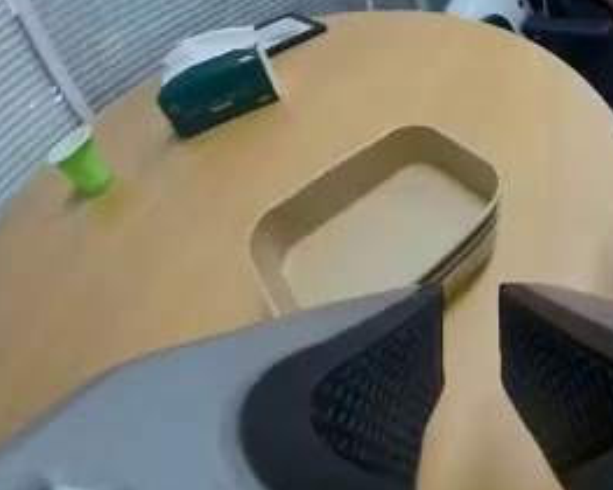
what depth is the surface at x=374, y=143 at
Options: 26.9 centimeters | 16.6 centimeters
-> 26.9 centimeters
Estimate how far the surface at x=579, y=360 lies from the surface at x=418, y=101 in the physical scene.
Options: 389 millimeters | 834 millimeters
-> 389 millimeters
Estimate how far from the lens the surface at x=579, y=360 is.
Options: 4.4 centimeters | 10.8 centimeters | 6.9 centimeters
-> 6.9 centimeters
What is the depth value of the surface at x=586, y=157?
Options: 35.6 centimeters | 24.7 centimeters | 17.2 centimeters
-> 24.7 centimeters
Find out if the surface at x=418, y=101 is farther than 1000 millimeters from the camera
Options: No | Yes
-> No
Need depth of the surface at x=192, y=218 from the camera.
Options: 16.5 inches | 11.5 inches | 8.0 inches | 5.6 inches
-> 16.5 inches
